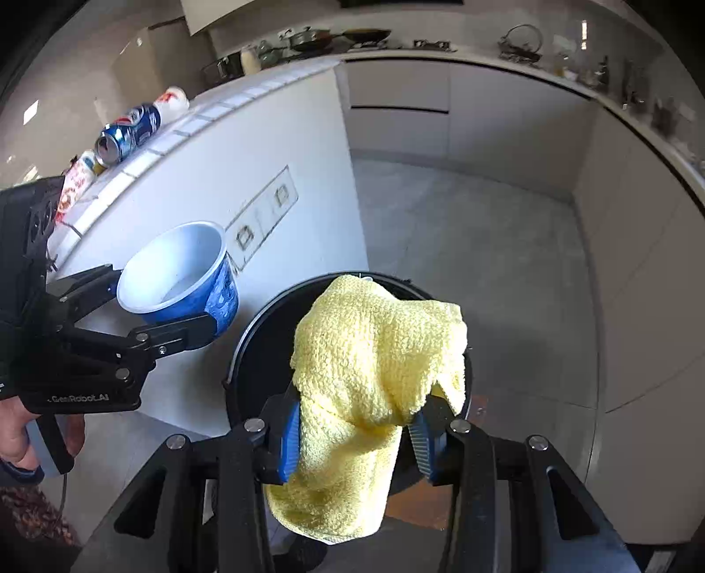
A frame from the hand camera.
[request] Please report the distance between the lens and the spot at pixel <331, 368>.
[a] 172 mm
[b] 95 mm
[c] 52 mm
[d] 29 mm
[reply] [b] 95 mm
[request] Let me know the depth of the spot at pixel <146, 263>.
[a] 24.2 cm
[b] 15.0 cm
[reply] [b] 15.0 cm
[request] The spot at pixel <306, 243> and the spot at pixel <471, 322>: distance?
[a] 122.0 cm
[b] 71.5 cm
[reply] [b] 71.5 cm
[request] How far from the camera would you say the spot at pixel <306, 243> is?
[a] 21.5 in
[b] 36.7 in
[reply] [a] 21.5 in
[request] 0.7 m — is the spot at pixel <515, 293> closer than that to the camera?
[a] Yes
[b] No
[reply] [b] No
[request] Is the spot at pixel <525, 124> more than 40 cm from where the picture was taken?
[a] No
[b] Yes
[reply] [b] Yes
